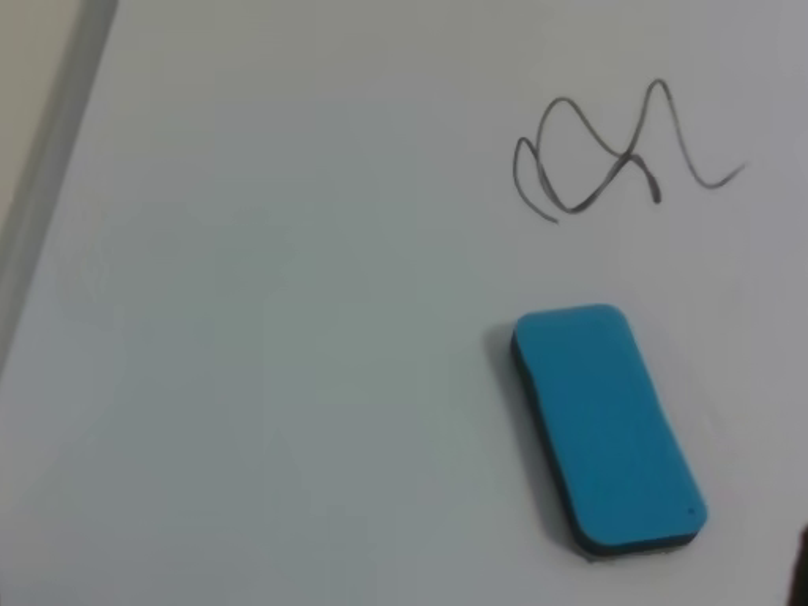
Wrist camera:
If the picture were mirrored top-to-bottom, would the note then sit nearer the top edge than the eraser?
no
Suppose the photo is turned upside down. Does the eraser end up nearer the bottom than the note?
no
